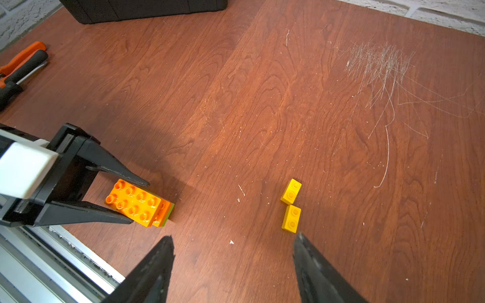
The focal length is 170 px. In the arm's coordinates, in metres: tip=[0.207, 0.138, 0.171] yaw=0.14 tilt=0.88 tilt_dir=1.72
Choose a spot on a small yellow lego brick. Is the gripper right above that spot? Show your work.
Small yellow lego brick: at (292, 215)
Spot straight below the gripper: (236, 236)
Error right in the image ≈ 0.078 m
Error up in the image ≈ 0.025 m
Image right, in the arm's axes = (cos(yaw), sin(yaw)) = (cos(0.14), sin(0.14)) = (0.990, 0.140)
Image up, in the arm's axes = (-sin(yaw), cos(yaw)) = (-0.140, 0.990)
Move = error right · image right + error up · image up = 0.078 · (0.990, 0.140) + 0.025 · (-0.140, 0.990) = (0.074, 0.036) m
New position = tip + move = (0.207, 0.138) + (0.074, 0.036) = (0.281, 0.174) m
Distance to move = √(0.074² + 0.036²) = 0.082 m
Lined up (within 0.02 m)? 0.082 ≥ 0.02, so no
